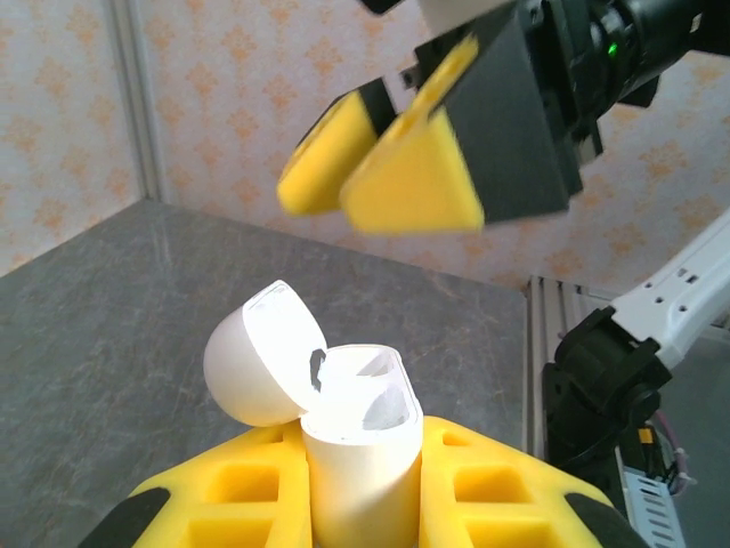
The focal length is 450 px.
Looking at the point at [143, 154] and the point at [311, 385], the one further back is the point at [143, 154].
The z-distance from the camera to the point at [144, 307] is 588 mm.
Compared with the point at [327, 195], the point at [54, 414] is farther from the lens by 240 mm.
distance from the point at [327, 195] to the point at [143, 154] is roughly 754 mm
Looking at the point at [18, 314] and the point at [542, 523], the one further back is the point at [18, 314].
